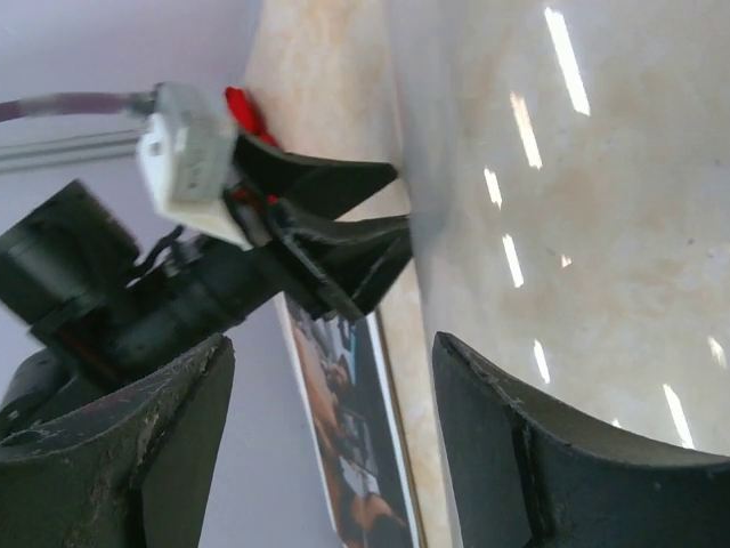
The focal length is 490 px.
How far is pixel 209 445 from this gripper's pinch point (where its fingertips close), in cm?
4.6

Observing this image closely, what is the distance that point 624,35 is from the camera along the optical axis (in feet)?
0.609

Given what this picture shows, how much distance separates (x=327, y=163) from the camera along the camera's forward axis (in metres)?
0.315

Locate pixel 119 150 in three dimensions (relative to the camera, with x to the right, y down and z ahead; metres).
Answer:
(-0.395, -0.199, 0.775)

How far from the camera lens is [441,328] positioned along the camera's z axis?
347mm

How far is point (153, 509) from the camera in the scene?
8.4cm

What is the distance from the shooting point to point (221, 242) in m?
0.272

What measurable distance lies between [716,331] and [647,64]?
3.91 inches

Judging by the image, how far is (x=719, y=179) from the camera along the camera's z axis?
0.168 metres

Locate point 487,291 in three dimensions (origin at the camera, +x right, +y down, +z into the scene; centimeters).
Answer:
(7.1, 1.0, 29.2)

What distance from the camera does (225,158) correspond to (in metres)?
0.215

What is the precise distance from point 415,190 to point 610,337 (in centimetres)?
16.3

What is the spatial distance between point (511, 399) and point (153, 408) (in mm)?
67

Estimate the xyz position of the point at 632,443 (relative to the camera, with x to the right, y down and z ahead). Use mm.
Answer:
(40, 25, 74)

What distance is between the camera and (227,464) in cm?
75.6

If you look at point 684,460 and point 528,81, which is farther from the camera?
point 528,81

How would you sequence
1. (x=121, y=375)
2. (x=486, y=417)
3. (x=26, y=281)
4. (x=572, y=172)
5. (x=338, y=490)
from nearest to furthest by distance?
(x=486, y=417)
(x=572, y=172)
(x=26, y=281)
(x=121, y=375)
(x=338, y=490)

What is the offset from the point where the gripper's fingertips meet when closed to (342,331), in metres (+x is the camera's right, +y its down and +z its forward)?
(-0.014, 0.038, 0.366)

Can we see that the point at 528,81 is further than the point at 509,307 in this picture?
No

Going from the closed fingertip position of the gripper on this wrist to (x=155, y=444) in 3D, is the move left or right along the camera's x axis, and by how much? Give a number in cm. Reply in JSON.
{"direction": "left", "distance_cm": 2.7}

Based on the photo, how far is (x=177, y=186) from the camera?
21.1 centimetres

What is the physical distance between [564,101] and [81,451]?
0.219 metres

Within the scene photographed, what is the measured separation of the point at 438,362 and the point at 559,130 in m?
0.132

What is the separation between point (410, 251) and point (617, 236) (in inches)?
4.94

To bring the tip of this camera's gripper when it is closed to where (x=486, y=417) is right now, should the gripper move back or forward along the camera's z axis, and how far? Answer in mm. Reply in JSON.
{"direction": "back", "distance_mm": 49}

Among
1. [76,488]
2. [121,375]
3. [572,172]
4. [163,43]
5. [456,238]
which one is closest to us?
[76,488]
